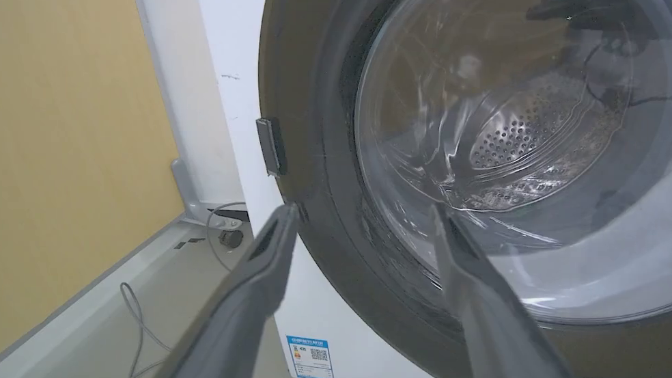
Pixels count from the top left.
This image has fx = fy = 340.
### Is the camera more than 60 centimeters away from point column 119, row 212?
yep

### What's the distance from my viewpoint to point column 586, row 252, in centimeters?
Roughly 35.3 centimeters.

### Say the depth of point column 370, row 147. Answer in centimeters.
It's about 36.6 centimeters away.

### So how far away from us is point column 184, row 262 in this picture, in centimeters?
Its depth is about 100.6 centimeters.

